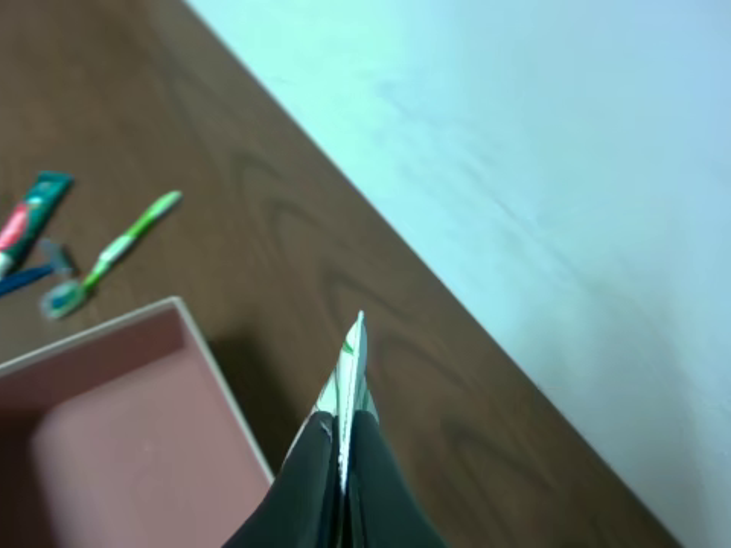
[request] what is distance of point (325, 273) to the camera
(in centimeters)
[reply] 53.8
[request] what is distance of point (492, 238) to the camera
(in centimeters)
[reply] 46.8
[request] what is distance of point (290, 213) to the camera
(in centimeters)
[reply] 57.3
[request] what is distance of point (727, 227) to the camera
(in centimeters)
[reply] 30.7
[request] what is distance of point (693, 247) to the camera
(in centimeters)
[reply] 32.8
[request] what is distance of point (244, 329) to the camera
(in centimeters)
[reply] 48.1
